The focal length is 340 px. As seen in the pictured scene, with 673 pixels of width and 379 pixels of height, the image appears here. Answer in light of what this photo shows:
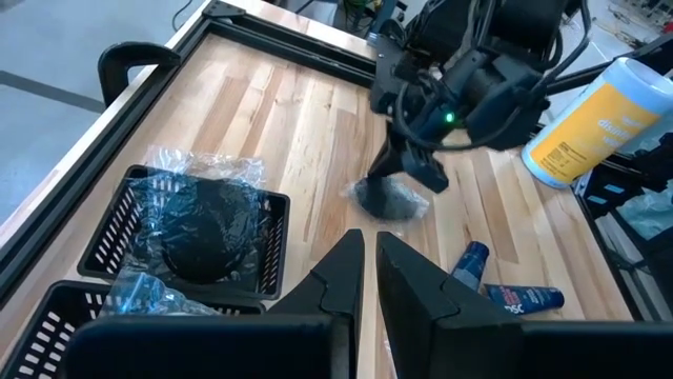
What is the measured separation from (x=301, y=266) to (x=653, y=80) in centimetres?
59.5

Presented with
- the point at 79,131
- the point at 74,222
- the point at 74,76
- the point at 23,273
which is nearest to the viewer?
the point at 23,273

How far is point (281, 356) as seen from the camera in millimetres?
35

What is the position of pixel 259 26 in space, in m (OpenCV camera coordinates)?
(-0.146, -0.305, 0.625)

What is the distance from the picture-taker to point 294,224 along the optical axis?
40.6 centimetres

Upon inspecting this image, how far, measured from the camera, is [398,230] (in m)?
0.45

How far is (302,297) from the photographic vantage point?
6.4cm

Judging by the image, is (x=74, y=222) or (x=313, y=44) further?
(x=313, y=44)

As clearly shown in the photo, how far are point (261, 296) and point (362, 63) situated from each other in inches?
20.33

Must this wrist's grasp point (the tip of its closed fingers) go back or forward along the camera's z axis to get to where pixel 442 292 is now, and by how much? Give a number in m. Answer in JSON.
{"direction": "back", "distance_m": 0.043}

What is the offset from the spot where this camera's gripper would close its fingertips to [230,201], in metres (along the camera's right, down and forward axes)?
(-0.110, -0.010, 0.207)

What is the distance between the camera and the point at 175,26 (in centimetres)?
208.3

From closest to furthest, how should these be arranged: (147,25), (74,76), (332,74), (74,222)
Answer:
(74,222)
(332,74)
(74,76)
(147,25)

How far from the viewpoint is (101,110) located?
1.51 m

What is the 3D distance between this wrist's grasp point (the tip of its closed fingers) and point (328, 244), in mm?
298

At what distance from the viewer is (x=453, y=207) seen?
516mm

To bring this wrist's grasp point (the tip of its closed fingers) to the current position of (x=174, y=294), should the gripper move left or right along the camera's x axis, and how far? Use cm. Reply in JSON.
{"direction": "left", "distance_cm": 13.6}

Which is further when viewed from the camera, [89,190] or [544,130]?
[544,130]

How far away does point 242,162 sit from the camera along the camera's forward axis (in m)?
0.33

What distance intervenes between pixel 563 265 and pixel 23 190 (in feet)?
5.29

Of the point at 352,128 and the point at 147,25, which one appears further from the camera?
the point at 147,25

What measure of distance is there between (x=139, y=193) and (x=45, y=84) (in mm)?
1721

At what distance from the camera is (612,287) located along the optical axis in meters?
0.52

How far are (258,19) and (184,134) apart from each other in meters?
0.32

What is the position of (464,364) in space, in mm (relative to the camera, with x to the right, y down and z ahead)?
(18, 25, 48)

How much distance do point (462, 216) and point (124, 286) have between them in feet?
1.42

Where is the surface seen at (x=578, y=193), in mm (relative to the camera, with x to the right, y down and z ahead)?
(468, 2, 656)
